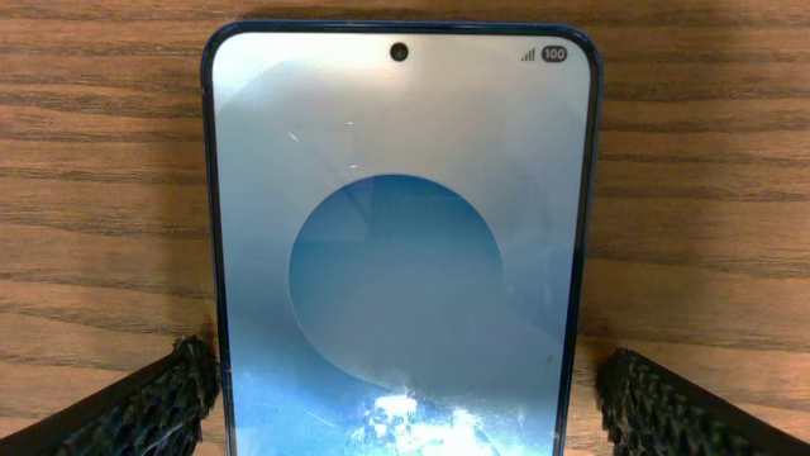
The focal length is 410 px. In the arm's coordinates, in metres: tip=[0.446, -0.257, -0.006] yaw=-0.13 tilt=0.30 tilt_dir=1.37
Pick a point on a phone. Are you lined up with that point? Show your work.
Phone: pixel (400, 132)
Spot straight below the gripper: (403, 374)
Offset right in the picture ~ -0.001 m
Offset up in the picture ~ 0.054 m
Picture right, in the arm's axes = (cos(yaw), sin(yaw)) = (cos(-0.13), sin(-0.13)) = (0.992, -0.130)
Picture up, in the arm's axes = (-sin(yaw), cos(yaw)) = (0.130, 0.992)
Move = offset right * picture right + offset up * picture up = -0.001 * (0.992, -0.130) + 0.054 * (0.130, 0.992) = (0.006, 0.054) m
Goal = tip + move = (0.446, -0.257) + (0.006, 0.054) = (0.452, -0.203) m
Distance to move = sqrt(0.006**2 + 0.054**2) = 0.054 m
Lined up (within 0.02 m)? 0.054 >= 0.02, so no
